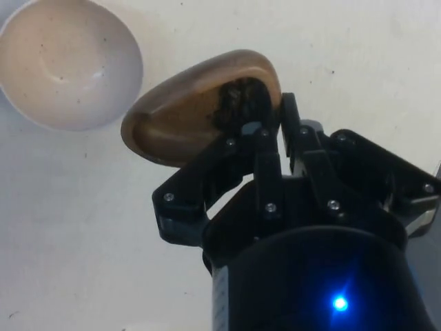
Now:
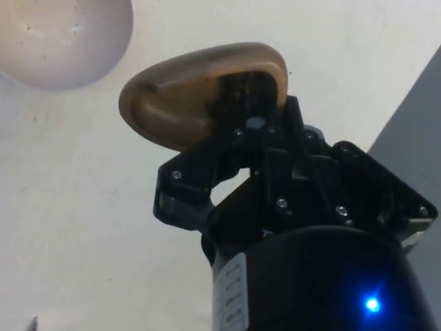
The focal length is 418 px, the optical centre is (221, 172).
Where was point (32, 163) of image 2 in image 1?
[90, 194]
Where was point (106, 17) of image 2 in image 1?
[124, 56]
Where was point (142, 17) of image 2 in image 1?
[162, 48]
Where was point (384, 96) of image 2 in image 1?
out of view
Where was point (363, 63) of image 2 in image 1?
[420, 46]
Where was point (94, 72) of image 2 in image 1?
[119, 108]
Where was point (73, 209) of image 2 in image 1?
[135, 231]
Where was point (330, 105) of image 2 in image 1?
[389, 97]
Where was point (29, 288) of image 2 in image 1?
[110, 305]
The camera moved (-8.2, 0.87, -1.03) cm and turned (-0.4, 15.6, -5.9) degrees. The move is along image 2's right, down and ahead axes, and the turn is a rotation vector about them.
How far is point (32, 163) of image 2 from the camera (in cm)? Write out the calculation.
Match in image 1: (90, 194)
Lens distortion: small
Corrected for the turn = (90, 194) rotated by (0.4, -15.6, 5.9) degrees = (-52, 172)
Parallax in x = -52 - 32 = -84 px
Pixels from centre = -52 - 221 = -273 px
Depth = (focal length × move right - pixels from centre × move ahead) / parallax = (418 × (-8.2) - (-273) × (-1.03)) / (-84) = (-3427.6 - 281.19) / (-84) = -3708.79 / (-84) = 44.2 cm
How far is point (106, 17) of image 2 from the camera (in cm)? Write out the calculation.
Match in image 1: (124, 56)
Lens distortion: small
Corrected for the turn = (124, 56) rotated by (0.4, -15.6, 5.9) degrees = (7, 24)
Parallax in x = 7 - 106 = -99 px
Pixels from centre = 7 - 221 = -214 px
Depth = (focal length × move right - pixels from centre × move ahead) / parallax = (418 × (-8.2) - (-214) × (-1.03)) / (-99) = (-3427.6 - 220.42) / (-99) = -3648.02 / (-99) = 36.8 cm
